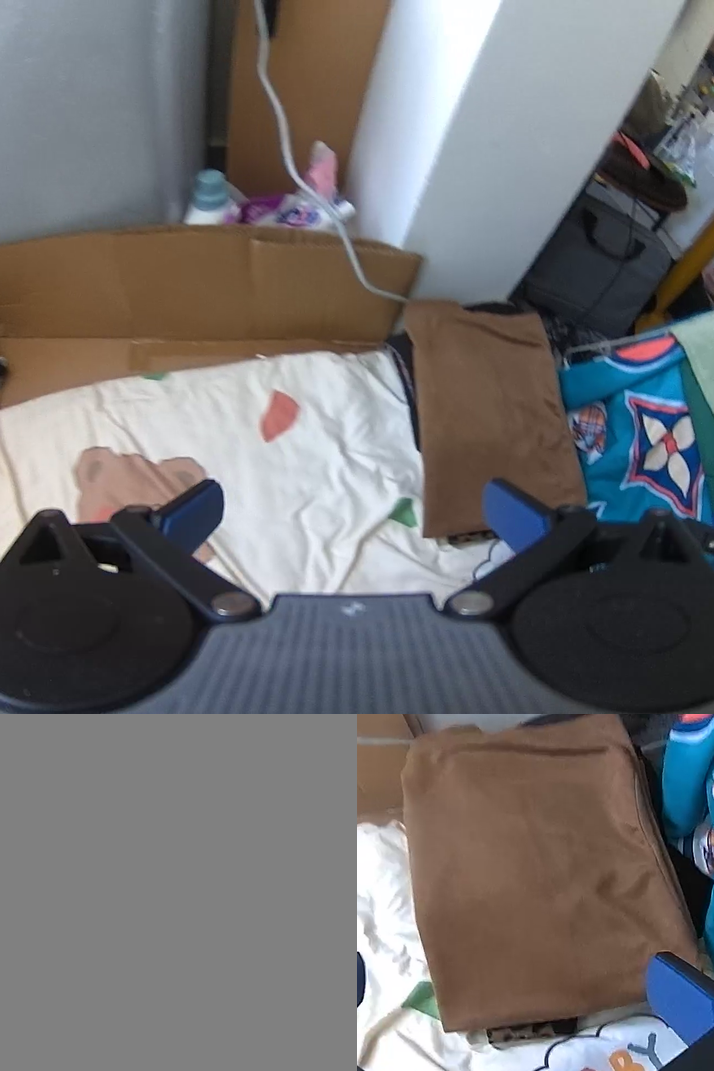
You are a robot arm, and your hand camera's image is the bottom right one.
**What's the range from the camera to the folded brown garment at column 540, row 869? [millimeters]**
491 millimeters

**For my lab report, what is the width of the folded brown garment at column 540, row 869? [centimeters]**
26.2 centimeters

